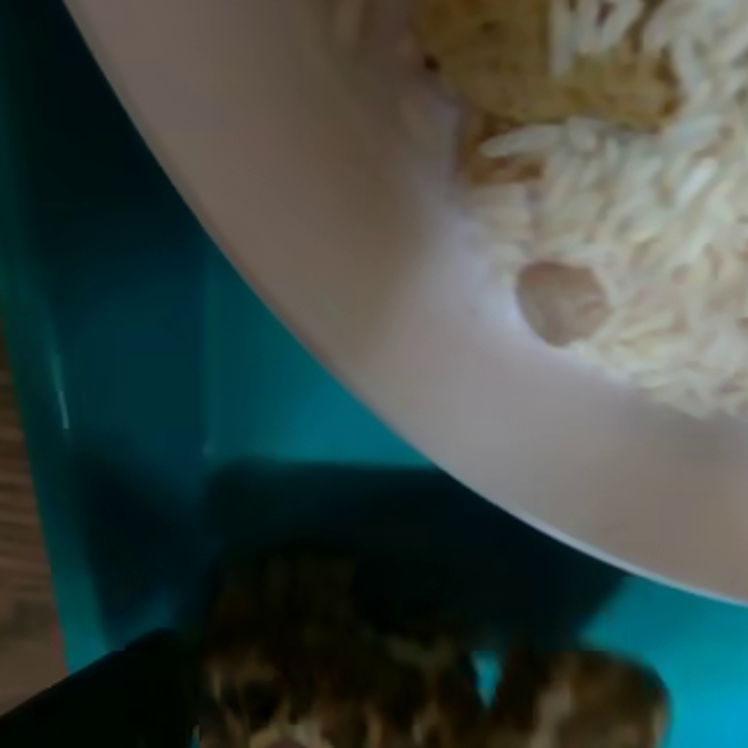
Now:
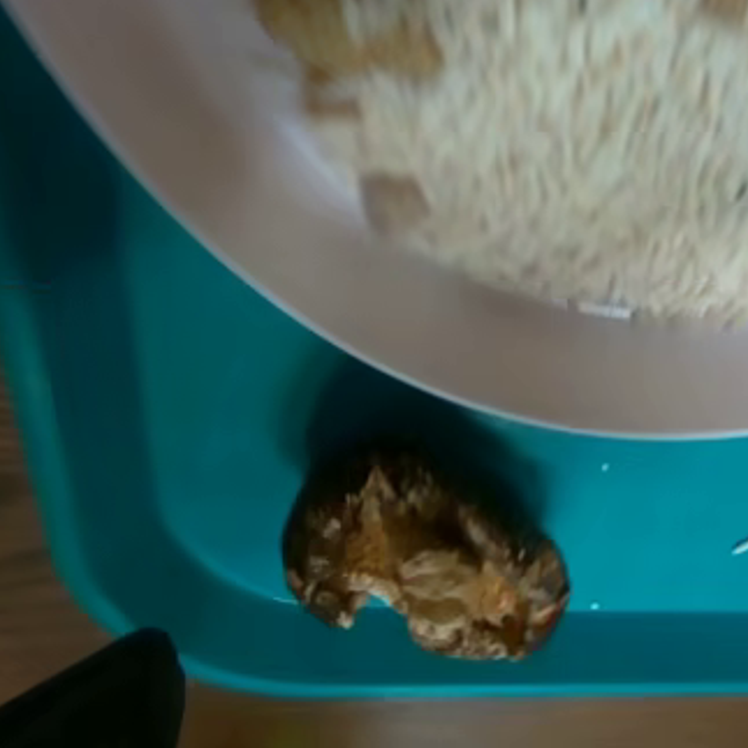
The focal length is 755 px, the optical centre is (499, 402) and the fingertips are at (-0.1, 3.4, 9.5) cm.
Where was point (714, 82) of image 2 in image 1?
out of view
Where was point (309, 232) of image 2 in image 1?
[454, 347]
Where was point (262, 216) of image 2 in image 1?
[408, 336]
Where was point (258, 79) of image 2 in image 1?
[400, 125]
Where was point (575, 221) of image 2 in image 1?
out of view
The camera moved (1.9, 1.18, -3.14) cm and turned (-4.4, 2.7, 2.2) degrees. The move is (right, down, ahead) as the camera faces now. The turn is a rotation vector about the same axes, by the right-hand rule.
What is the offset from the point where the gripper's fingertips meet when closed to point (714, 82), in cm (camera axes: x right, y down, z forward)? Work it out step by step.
Match in image 1: out of view, so can't triangulate
Depth ≈ 10.1 cm
Right of the camera = (x - centre x) · depth / focal length = (714 - 499) · 10.1 / 755 = 2.9 cm
Down from the camera = (y - centre y) · depth / focal length = (82 - 402) · 10.1 / 755 = -4.3 cm
Offset = (right, down, depth) - fingertips = (2.9, -4.3, 10.1) - (-0.1, 3.4, 9.5) = (3.0, -7.7, 0.6) cm
Is that point where the fingertips would close? no
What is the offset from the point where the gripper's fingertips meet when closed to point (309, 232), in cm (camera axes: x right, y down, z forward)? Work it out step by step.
Match in image 1: (454, 347)
Lens distortion: small
With the camera's turn undone = (454, 347) rotated by (4.4, -2.7, -2.2) degrees = (414, 290)
Disparity in x = 414 - 309 = 105 px
Pixels from centre = 414 - 499 = -85 px
Depth = (focal length · move right - pixels from centre · move ahead) / disparity = (755 · 1.9 - (-85) · (-3.14)) / 105 = (1434.5 - 266.9) / 105 = 1167.6 / 105 = 11.1 cm
Right of the camera = (x - centre x) · depth / focal length = (309 - 499) · 11.1 / 755 = -2.8 cm
Down from the camera = (y - centre y) · depth / focal length = (232 - 402) · 11.1 / 755 = -2.5 cm
Offset = (right, down, depth) - fingertips = (-2.8, -2.5, 11.1) - (-0.1, 3.4, 9.5) = (-2.7, -5.9, 1.6) cm
Is that point where the fingertips would close? no
